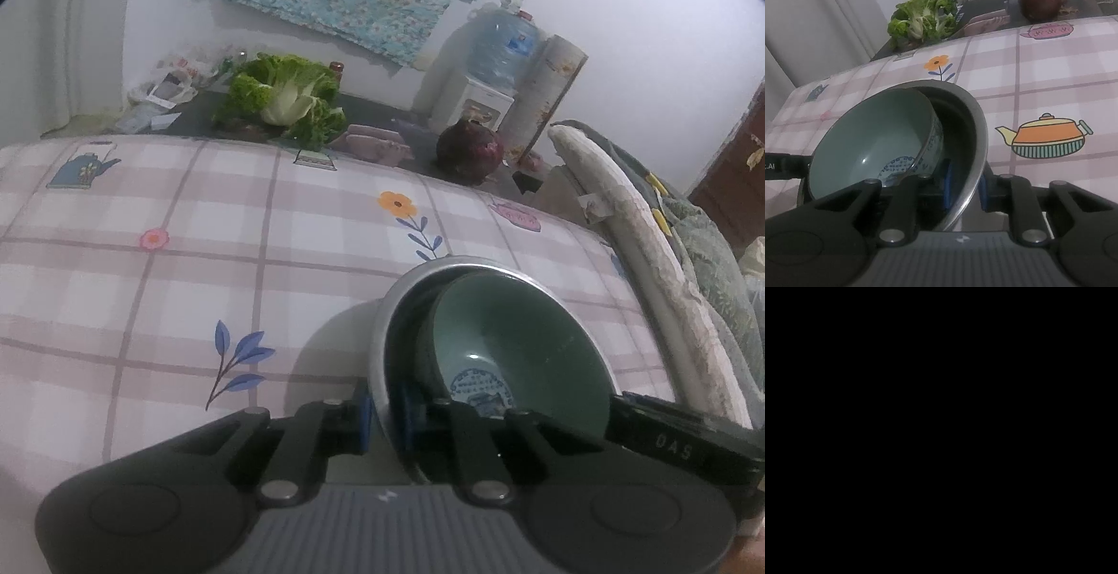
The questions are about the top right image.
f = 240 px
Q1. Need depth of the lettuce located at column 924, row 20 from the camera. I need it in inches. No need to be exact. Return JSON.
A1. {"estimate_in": 18}

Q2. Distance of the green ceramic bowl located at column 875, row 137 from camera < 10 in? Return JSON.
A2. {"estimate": true}

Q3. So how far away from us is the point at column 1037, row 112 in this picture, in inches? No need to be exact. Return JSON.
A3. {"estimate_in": 8}

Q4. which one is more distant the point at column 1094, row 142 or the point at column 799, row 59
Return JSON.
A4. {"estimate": "point at column 799, row 59"}

